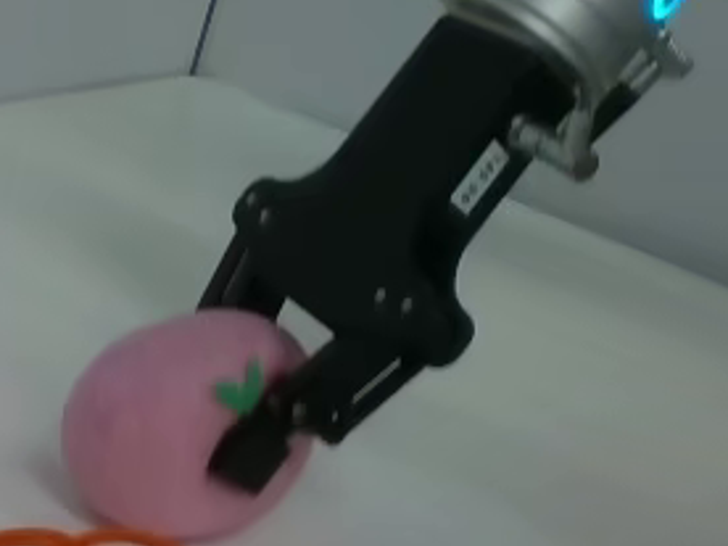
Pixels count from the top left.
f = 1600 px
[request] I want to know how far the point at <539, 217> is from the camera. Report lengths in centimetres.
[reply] 88.2 centimetres
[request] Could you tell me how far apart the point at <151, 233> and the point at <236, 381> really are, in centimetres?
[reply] 24.3 centimetres
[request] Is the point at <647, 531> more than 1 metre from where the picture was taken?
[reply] nope
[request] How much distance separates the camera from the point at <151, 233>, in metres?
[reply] 0.665 metres
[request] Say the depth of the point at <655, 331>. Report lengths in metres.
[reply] 0.757 metres
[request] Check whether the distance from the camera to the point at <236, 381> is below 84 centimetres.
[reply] yep
